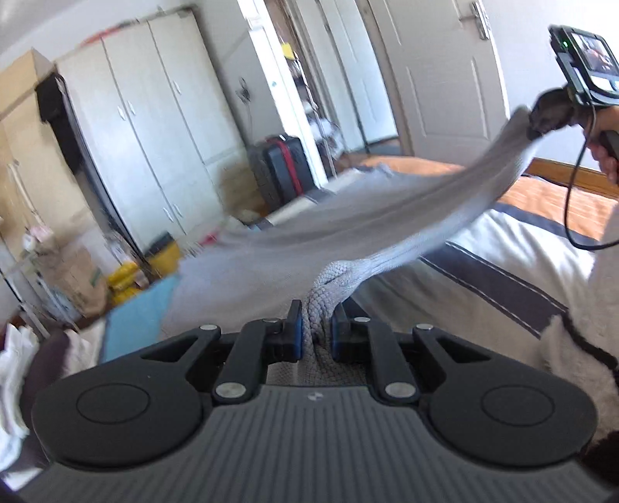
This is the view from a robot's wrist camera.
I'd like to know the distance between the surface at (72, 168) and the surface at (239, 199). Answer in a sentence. The segment joining the surface at (72, 168) and the surface at (239, 199) has a length of 1261 millimeters.
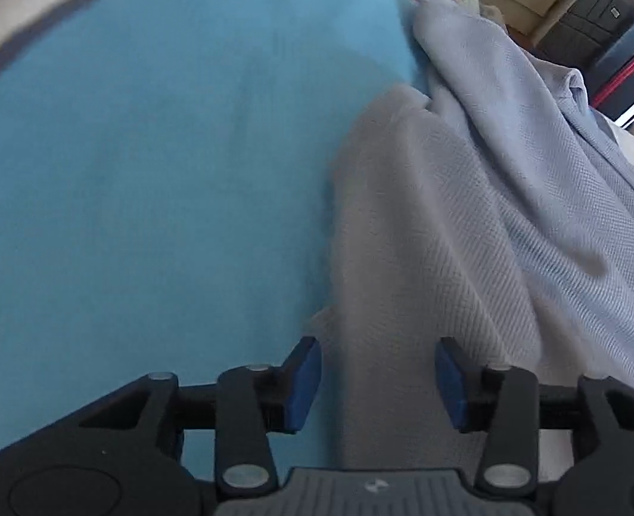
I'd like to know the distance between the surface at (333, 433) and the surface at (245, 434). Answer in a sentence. The segment joining the surface at (333, 433) and the surface at (245, 434) has a length of 98 millimeters.
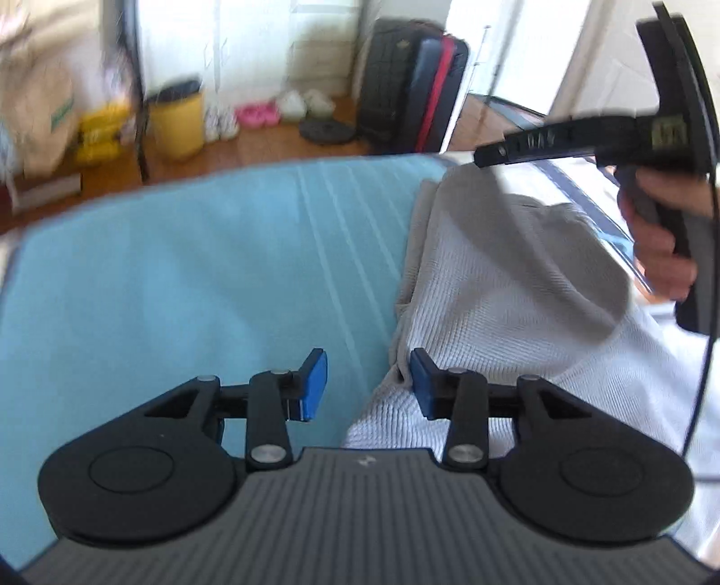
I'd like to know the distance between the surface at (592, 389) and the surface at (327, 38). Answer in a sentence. The segment joining the surface at (592, 389) and the surface at (327, 38) has a length of 1685 millimeters.
